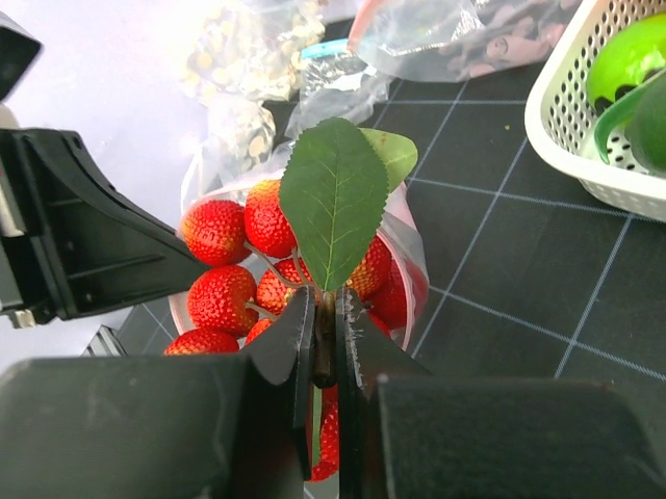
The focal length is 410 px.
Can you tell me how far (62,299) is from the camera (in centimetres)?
20.9

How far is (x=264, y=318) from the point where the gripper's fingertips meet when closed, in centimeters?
6.1

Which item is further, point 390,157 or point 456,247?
point 456,247

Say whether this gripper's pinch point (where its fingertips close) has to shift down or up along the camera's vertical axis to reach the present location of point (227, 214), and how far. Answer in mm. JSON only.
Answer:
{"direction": "up", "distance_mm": 36}

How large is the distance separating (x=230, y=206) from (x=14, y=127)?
0.114 m

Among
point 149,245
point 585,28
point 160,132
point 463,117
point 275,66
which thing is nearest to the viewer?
point 149,245

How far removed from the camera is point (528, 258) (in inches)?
13.34

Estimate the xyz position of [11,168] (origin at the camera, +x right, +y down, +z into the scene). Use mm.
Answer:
(-152, -38, 189)

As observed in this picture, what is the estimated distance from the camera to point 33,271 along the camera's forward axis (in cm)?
20.2

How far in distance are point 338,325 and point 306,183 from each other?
54 mm

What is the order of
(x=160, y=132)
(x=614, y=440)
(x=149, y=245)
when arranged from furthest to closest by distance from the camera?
(x=160, y=132) → (x=149, y=245) → (x=614, y=440)

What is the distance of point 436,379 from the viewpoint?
34mm

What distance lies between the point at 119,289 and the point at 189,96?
24.10 inches

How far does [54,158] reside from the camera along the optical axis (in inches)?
7.93

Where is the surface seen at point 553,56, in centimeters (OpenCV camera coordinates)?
(16.7, -14.7, 30.9)

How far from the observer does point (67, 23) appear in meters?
0.607

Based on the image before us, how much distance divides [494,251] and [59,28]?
690mm

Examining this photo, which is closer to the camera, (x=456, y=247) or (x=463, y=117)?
(x=456, y=247)

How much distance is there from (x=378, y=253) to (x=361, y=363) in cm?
11.9

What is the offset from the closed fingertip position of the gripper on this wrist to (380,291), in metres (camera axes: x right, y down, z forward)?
(0.026, 0.003, 0.054)

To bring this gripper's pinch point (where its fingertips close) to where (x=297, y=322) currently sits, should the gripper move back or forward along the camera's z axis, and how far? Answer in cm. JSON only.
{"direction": "back", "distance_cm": 4.7}

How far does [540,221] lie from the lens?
34.7 cm

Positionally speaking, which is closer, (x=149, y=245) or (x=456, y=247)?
(x=149, y=245)

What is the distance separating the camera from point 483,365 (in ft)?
1.055

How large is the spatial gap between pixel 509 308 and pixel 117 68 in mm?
692

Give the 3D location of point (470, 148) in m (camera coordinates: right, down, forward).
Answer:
(0.143, -0.106, 0.428)

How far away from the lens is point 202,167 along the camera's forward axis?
742 millimetres
